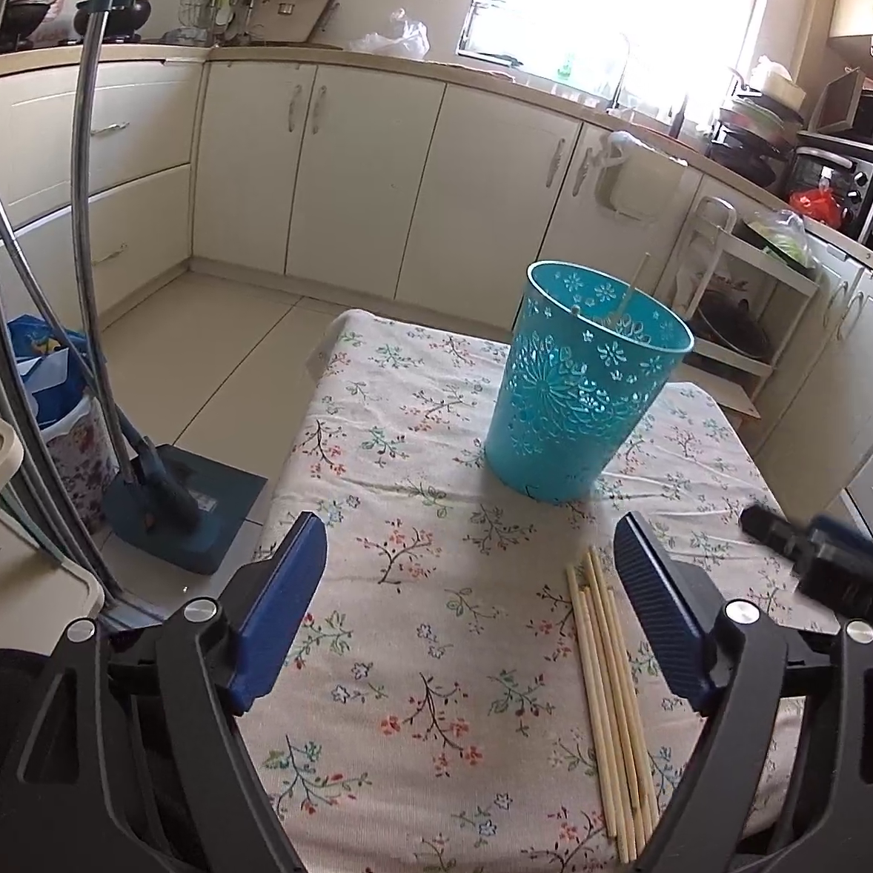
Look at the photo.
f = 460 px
Prompt: would the tall teal perforated holder be more than 140 millimetres across
True or false?
Response: False

Prompt: How far would I have to move to get from the tall teal perforated holder at pixel (x=579, y=383) to the floral cloth at pixel (x=419, y=738) in a straight line? Use mm.
Response: I'd say 233 millimetres.

Prompt: Would you say the tall teal perforated holder or the floral cloth at pixel (x=419, y=738) is farther from the camera?
Response: The tall teal perforated holder, it's more distant.

